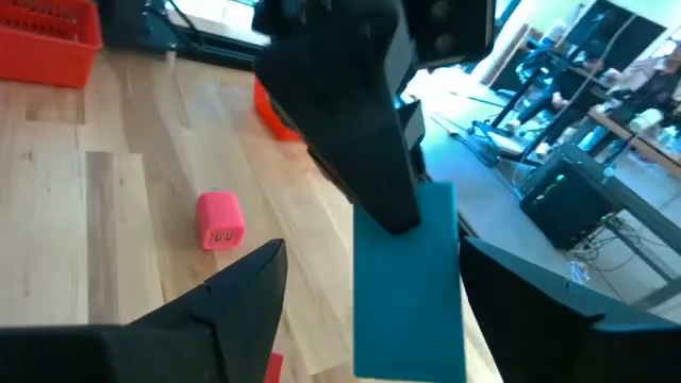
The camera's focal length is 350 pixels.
- measured depth of pixel 592,76: 8.8ft
- measured depth of pixel 572,63: 9.1ft
- measured depth of pixel 324,39: 0.4ft
- measured depth of pixel 89,253: 0.8ft
